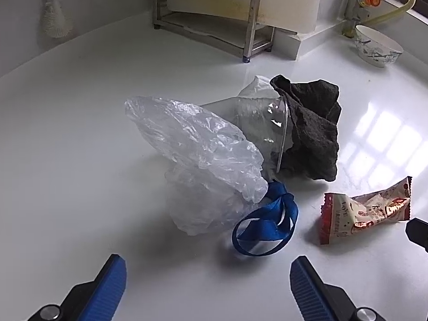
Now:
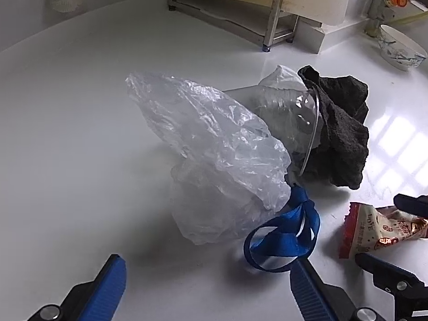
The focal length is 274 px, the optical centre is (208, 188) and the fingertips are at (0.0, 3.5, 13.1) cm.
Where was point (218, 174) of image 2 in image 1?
[202, 173]
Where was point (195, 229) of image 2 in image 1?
[187, 221]
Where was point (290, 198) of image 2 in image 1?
[268, 191]
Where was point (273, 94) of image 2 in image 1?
[248, 103]
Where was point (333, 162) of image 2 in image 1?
[308, 158]
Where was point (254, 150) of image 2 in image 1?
[230, 152]
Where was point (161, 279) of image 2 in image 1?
[160, 273]
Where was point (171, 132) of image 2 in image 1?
[162, 142]
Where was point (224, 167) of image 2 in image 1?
[205, 166]
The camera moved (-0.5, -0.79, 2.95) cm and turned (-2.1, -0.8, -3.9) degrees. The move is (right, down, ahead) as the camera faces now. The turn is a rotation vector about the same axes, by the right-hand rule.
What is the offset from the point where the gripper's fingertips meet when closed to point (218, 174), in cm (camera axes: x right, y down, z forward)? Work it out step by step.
Same point in image 1: (202, 173)
Lens distortion: small
Without the rotation = (202, 173) rotated by (2.1, 0.8, 3.9) degrees = (207, 163)
Parallax in x = 207 − 218 = -11 px
Pixels from centre = 207 − 208 = -1 px
Depth = (focal length × move right − pixels from centre × move ahead) ÷ parallax = (274 × (-0.5) − (-1) × 2.95) ÷ (-11) = (-137 − (-2.95)) ÷ (-11) = -134.05 ÷ (-11) = 12.2 cm
Right of the camera = (x − centre x) × depth ÷ focal length = (218 − 208) × 12.2 ÷ 274 = 0.4 cm
Down from the camera = (y − centre y) × depth ÷ focal length = (174 − 188) × 12.2 ÷ 274 = -0.6 cm
Offset = (right, down, depth) − fingertips = (0.4, -0.6, 12.2) − (0.0, 3.5, 13.1) = (0.4, -4.1, -0.9) cm
Between the fingers? no
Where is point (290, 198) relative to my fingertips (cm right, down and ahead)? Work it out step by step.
Same point in image 1: (268, 191)
Lens distortion: too large to triangulate
Estimated depth ≈ 19.6 cm
Right of the camera ≈ 6.0 cm
Down from the camera ≈ 0.8 cm
Offset = (right, down, depth) − fingertips = (6.0, 0.8, 19.6) − (0.0, 3.5, 13.1) = (6.0, -2.7, 6.5) cm
Between the fingers? no
